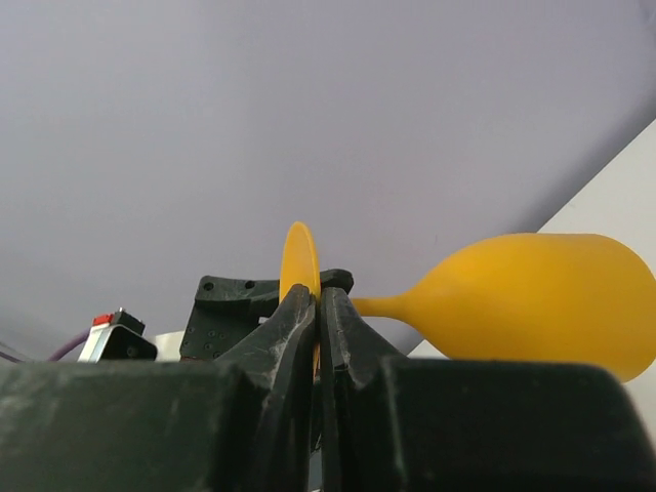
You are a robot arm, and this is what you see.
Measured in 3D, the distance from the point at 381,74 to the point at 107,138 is 38.0 centimeters.
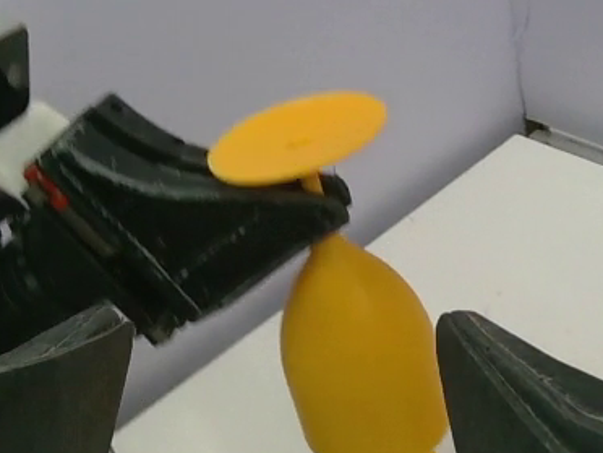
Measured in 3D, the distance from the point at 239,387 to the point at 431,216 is 34.3 centimeters.
